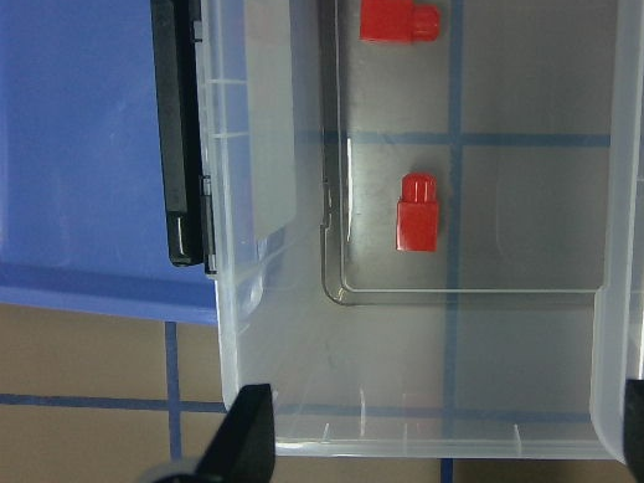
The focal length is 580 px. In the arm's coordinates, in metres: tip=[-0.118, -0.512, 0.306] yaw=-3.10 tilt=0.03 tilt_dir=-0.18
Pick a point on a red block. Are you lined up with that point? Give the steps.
Red block: pixel (417, 209)
Where the gripper would land: (430, 225)
Error right in the picture ≈ -0.008 m
Error up in the picture ≈ 0.012 m
Picture right, in the arm's axes = (cos(yaw), sin(yaw)) = (cos(-3.10), sin(-3.10)) = (-0.999, -0.042)
Picture up, in the arm's axes = (-sin(yaw), cos(yaw)) = (0.042, -0.999)
Move = error right × picture right + error up × picture up = -0.008 × (-0.999, -0.042) + 0.012 × (0.042, -0.999) = (0.008, -0.012) m
New position = tip + move = (-0.118, -0.512) + (0.008, -0.012) = (-0.110, -0.524) m
Length of the move = √(0.008² + (-0.012)²) = 0.014 m
Lined up (within 0.02 m)? 0.014 < 0.02, so yes
